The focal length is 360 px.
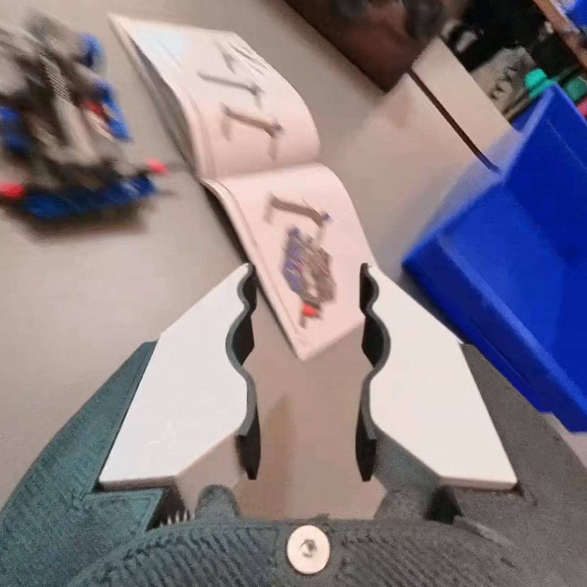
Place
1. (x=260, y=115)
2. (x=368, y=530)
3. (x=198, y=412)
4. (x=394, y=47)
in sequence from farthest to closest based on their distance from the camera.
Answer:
1. (x=394, y=47)
2. (x=260, y=115)
3. (x=198, y=412)
4. (x=368, y=530)

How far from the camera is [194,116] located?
0.229m

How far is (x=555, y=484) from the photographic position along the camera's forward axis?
5.9cm

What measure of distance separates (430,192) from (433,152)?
66mm

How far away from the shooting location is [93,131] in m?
0.180

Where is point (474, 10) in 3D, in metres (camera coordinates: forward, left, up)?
(1.556, -0.801, 1.238)

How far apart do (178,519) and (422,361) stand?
61mm

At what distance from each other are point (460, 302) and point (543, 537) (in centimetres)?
23.9

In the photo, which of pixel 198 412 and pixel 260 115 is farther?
pixel 260 115

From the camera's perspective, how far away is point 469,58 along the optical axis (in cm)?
180.9

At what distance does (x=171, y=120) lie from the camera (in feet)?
0.799

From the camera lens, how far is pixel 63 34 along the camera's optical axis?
0.173 metres

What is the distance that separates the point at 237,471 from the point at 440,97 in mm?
538

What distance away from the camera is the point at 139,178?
0.623 feet

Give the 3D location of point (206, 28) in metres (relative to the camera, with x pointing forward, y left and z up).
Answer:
(0.300, 0.069, 0.216)

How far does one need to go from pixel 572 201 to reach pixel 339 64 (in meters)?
0.323

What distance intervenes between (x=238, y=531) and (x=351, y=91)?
0.407 meters

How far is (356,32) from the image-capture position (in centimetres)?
36.8

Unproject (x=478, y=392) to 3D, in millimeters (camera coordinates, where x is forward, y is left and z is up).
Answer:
(76, -41, -22)

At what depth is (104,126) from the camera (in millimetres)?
193

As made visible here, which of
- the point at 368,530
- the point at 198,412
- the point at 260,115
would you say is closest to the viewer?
the point at 368,530

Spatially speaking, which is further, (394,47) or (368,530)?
(394,47)
